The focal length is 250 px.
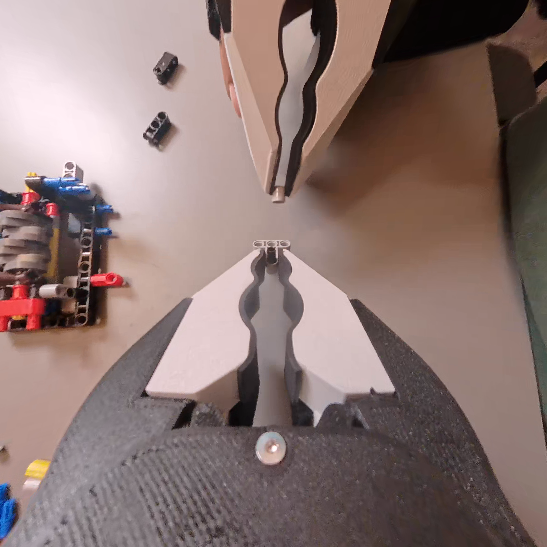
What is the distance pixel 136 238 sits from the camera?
171mm

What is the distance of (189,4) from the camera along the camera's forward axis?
0.204 metres

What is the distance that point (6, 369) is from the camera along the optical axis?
5.99 inches

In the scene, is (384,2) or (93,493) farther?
(384,2)

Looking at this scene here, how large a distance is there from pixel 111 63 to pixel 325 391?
0.263m

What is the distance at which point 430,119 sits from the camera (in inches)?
7.88

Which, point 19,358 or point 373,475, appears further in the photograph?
point 19,358

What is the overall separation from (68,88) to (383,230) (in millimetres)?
252

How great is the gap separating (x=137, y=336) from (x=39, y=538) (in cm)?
12.9

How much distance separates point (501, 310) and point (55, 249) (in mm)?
301

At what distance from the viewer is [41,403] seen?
15.0 centimetres

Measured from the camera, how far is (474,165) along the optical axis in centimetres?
19.5

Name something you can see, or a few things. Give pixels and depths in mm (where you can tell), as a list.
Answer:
- part-built model (46,251): 147 mm
- small grey T-shaped beam (271,244)
- table (135,39): 196 mm

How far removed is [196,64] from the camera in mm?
196

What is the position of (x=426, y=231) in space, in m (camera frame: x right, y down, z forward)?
(0.111, -0.030, 0.184)

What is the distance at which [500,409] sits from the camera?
0.543 ft

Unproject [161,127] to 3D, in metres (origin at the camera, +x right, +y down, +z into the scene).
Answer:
(-0.078, -0.102, 0.178)

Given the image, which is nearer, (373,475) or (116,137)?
(373,475)
